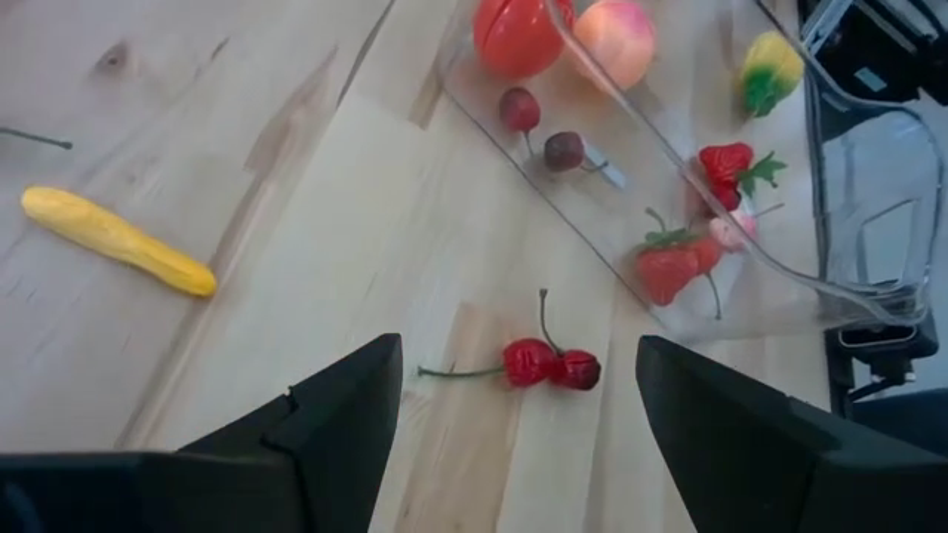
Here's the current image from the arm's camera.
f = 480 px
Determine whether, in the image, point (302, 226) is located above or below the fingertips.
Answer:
Point (302, 226) appears above the fingertips in the image.
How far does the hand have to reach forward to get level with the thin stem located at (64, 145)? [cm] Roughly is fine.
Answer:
9 cm in the pointing direction.
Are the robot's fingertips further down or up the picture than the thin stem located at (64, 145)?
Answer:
The robot's fingertips are further down in the picture.
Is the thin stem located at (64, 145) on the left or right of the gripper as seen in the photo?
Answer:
Left for the thin stem located at (64, 145).
